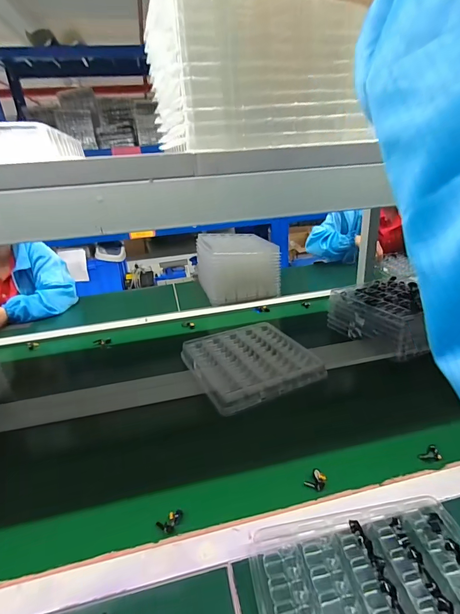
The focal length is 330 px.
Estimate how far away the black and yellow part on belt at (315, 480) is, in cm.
51.5
